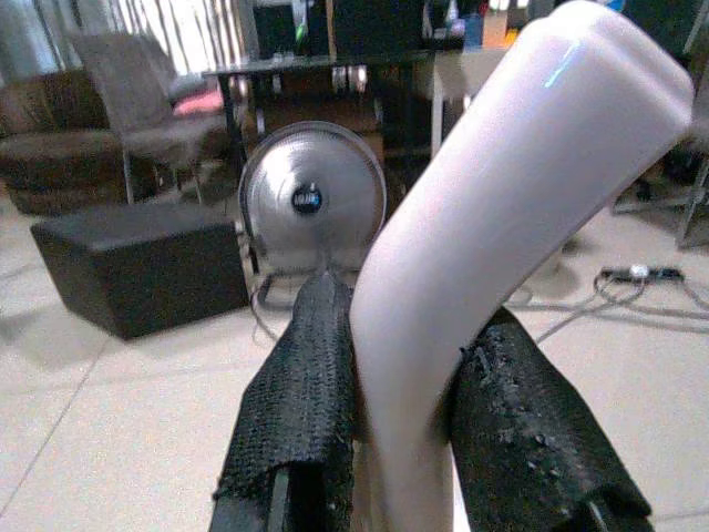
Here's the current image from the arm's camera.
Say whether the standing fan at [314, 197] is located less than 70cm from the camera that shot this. No
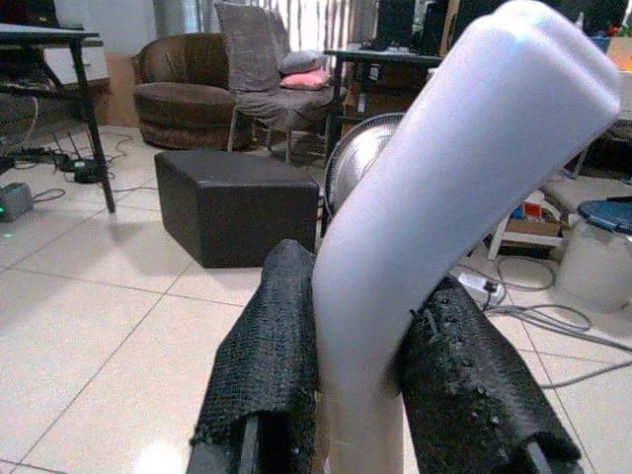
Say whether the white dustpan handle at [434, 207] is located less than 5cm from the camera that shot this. No
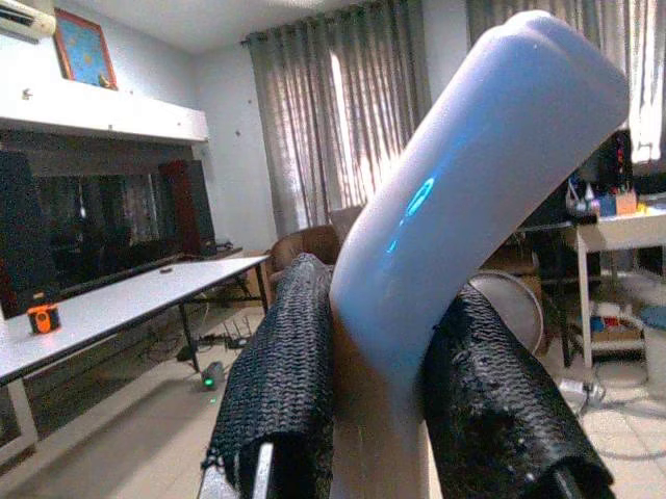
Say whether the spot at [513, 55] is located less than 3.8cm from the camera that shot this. No
